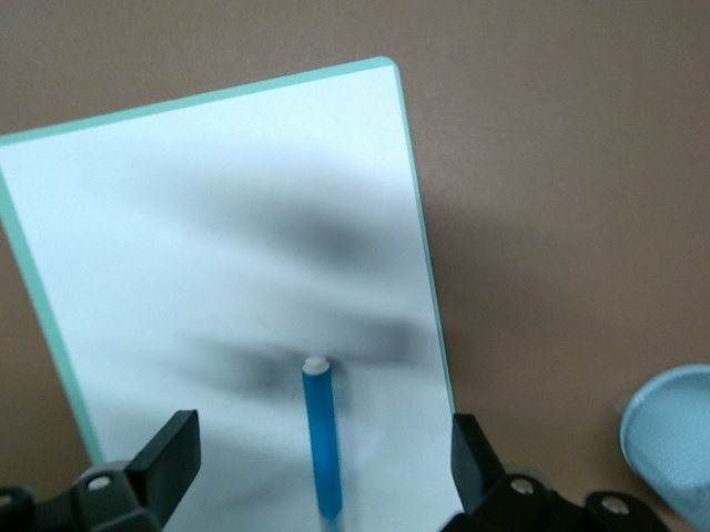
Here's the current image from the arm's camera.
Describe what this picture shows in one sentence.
A white board with a teal border lies on a brown surface with a blue marker on or above it, a light blue mesh cup off to the right, and two black gripper fingers at the bottom edge.

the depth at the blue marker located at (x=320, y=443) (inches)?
Maybe 9.6 inches.

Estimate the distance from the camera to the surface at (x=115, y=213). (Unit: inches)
It's about 9.0 inches away.

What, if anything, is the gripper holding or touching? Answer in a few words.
Nothing that can be seen

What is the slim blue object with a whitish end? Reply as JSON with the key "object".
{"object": "marker"}

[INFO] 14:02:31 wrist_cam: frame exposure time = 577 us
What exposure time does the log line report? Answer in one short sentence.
The log reports an exposure time of 577 us.

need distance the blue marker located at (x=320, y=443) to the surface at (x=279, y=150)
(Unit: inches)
Around 6.5 inches, point to point.

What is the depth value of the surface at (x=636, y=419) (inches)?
It's about 9.8 inches away.

